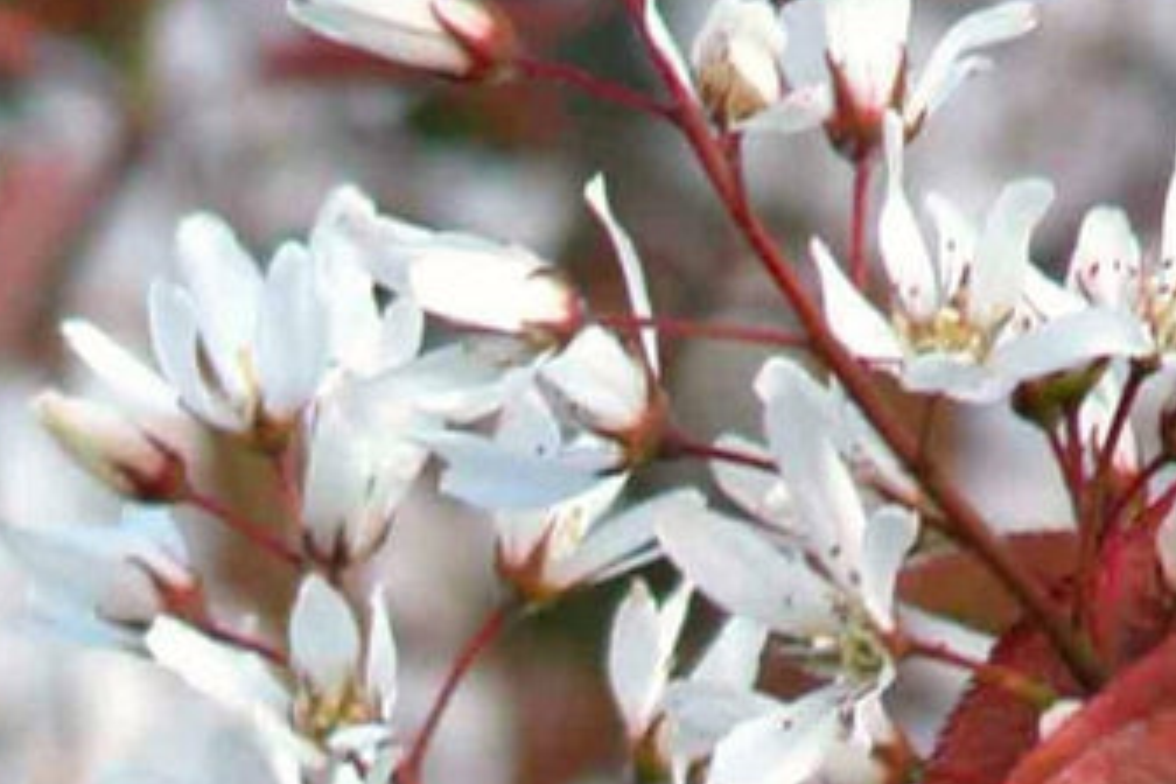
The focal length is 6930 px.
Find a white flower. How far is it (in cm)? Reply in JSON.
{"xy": [803, 596], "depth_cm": 48.3}
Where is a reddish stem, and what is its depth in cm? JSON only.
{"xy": [820, 330], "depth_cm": 47.4}
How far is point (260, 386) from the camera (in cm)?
51.7
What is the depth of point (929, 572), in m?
0.50
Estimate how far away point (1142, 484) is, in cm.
47.9
